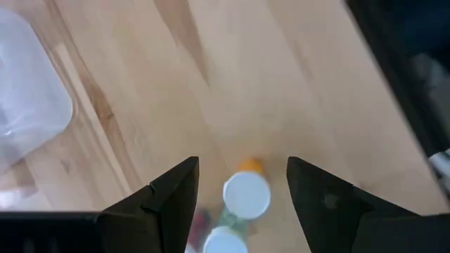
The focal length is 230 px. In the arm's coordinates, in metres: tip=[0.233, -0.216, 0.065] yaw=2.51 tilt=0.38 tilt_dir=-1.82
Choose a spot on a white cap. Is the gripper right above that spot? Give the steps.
White cap: at (246, 188)
Where the gripper would land: (253, 150)
Offset right in the image: about -0.003 m
Offset up in the image: about -0.017 m
Image right, in the arm's axes = (cos(yaw), sin(yaw)) = (cos(2.51), sin(2.51)) = (-0.807, 0.590)
Image up, in the arm's axes = (-sin(yaw), cos(yaw)) = (-0.590, -0.807)
Move = offset right * image right + offset up * image up = -0.003 * (-0.807, 0.590) + (-0.017) * (-0.590, -0.807) = (0.012, 0.012) m
Goal = tip + move = (0.233, -0.216) + (0.012, 0.012) = (0.245, -0.204) m
Distance to move = sqrt(0.012^2 + 0.012^2) = 0.017 m
Lined up (within 0.02 m)? 0.017 < 0.02, so yes
